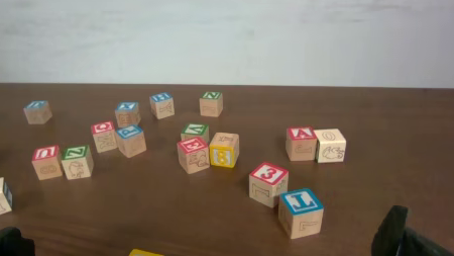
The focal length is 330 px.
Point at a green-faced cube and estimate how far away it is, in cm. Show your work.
Pixel: (76, 155)
Edge pixels: (74, 147), (80, 177)
Size in pixels = sqrt((80 - 74)**2 + (177 - 147)**2) = 31 px
Physical size ~ 4.0 cm
Depth = focal length * physical size / size in pixels = 330 * 4.0 / 31 = 42.6 cm
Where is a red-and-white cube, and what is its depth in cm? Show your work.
Pixel: (268, 177)
Edge pixels: (260, 201), (275, 166)
Size in pixels = sqrt((275 - 260)**2 + (201 - 166)**2) = 38 px
Physical size ~ 4.0 cm
Depth = focal length * physical size / size in pixels = 330 * 4.0 / 38 = 34.7 cm
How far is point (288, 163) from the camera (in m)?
0.404
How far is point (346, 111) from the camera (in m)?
0.501
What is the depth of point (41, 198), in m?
0.391
